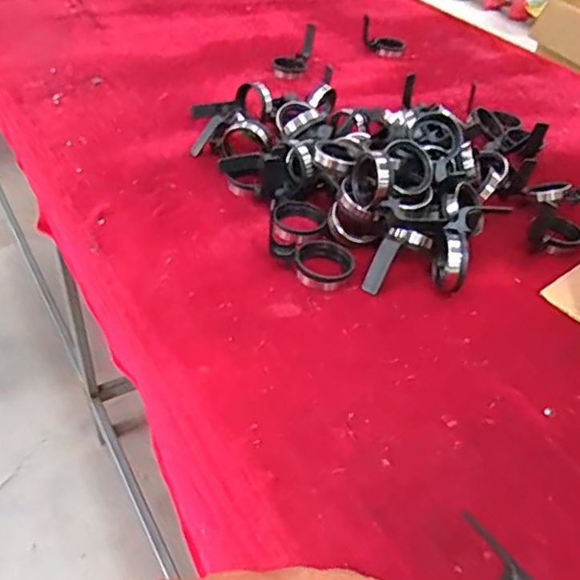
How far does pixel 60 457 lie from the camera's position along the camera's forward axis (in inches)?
45.88

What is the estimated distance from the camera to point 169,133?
34.81 inches

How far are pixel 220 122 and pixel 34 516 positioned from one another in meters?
0.823

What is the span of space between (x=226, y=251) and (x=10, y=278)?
103.0 centimetres

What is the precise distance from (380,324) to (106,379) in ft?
2.307

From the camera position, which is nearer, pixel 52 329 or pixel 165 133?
pixel 165 133

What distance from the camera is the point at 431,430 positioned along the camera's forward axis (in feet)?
1.749

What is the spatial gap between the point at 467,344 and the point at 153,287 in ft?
1.150

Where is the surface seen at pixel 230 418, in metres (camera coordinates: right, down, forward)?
(-0.054, 0.117, 0.518)

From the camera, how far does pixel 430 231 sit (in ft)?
2.254

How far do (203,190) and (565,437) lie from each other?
1.764ft

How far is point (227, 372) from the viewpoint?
55.4 cm

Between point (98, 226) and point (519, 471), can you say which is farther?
point (98, 226)

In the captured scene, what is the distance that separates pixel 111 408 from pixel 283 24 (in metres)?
0.971

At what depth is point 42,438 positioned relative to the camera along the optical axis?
118.5cm

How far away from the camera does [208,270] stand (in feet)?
2.162

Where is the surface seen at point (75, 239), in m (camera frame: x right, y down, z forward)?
(-0.255, -0.060, 0.675)

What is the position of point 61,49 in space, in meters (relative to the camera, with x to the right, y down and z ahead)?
(-0.428, -0.451, 1.063)

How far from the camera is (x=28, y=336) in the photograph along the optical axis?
4.571 feet

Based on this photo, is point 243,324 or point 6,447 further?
point 6,447

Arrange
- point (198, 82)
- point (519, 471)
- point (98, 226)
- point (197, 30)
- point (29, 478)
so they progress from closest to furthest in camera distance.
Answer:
point (519, 471) → point (98, 226) → point (198, 82) → point (29, 478) → point (197, 30)

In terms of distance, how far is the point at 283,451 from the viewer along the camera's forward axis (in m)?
0.497

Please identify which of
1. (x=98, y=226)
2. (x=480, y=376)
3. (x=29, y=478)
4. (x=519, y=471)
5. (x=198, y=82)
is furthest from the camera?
(x=29, y=478)
